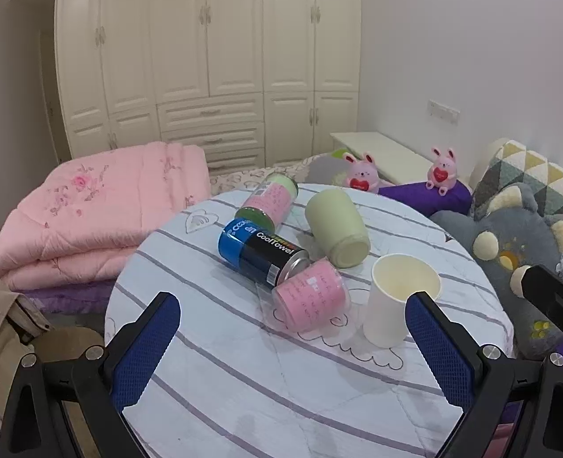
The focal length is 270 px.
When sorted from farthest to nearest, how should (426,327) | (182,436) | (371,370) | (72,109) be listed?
(72,109)
(371,370)
(182,436)
(426,327)

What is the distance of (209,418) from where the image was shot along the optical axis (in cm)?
20.3

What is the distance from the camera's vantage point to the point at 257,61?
66.50 inches

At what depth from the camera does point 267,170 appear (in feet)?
6.078

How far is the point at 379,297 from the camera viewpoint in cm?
23.2

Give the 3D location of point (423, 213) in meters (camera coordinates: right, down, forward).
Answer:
(0.475, -0.050, 0.829)

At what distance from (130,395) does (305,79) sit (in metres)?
2.156

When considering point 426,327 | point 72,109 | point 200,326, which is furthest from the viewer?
point 72,109

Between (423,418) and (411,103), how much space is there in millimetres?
1711

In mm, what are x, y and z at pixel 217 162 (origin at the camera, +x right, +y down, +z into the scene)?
(-501, -508, 2041)

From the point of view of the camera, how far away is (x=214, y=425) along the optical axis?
0.647 feet

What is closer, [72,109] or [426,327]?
[426,327]

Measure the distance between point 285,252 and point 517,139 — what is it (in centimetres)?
116.4

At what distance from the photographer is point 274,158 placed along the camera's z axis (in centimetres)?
215.6

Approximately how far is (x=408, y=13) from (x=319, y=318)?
5.940 ft

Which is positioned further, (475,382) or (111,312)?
(111,312)

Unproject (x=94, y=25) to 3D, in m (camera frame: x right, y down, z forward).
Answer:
(-1.344, -1.398, 1.164)

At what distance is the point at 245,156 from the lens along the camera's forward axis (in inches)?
81.71

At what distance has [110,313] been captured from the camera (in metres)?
0.302

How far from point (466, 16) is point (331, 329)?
1499mm

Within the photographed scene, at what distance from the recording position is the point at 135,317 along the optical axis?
0.976ft

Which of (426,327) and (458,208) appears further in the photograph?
(458,208)

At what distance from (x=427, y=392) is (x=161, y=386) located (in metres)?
0.267
